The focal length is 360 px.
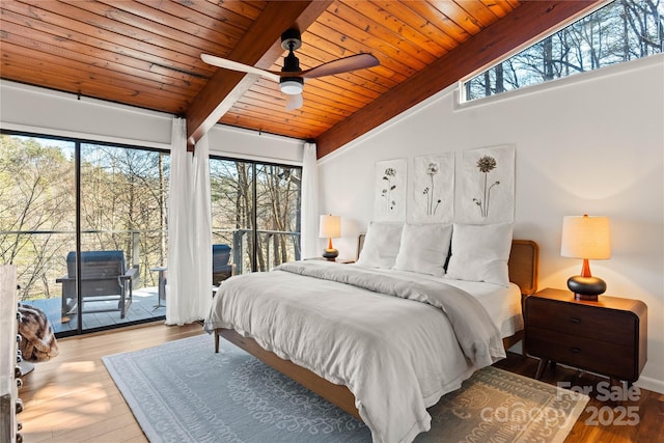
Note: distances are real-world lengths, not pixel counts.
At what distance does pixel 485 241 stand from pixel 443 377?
161 cm

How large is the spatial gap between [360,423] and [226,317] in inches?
55.0

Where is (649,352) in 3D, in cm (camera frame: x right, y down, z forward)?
(238, 98, 267)

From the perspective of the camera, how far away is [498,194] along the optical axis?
3480mm

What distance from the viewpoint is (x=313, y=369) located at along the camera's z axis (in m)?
2.10

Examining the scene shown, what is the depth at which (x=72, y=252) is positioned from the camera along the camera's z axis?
3.69 metres

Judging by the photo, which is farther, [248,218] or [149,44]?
[248,218]

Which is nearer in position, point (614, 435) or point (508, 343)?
point (614, 435)

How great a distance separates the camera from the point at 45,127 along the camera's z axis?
339 centimetres

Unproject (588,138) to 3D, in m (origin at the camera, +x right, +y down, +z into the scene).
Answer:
(2.11, -0.68, 2.93)

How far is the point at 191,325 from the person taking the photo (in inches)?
164

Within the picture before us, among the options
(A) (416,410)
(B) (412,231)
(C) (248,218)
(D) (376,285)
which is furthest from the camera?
(C) (248,218)

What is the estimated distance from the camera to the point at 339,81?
4.05m

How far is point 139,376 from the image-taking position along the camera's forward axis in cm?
281

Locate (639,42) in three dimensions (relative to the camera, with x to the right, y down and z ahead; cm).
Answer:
(235, -137, 272)

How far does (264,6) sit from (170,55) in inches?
40.6

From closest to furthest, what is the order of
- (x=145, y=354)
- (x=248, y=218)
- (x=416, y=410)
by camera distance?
1. (x=416, y=410)
2. (x=145, y=354)
3. (x=248, y=218)

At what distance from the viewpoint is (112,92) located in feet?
11.9

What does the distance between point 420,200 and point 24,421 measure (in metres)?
3.85

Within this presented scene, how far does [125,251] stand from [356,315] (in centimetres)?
316

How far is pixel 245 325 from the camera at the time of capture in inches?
107

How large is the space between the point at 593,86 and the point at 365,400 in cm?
301

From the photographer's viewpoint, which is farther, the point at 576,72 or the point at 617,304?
the point at 576,72
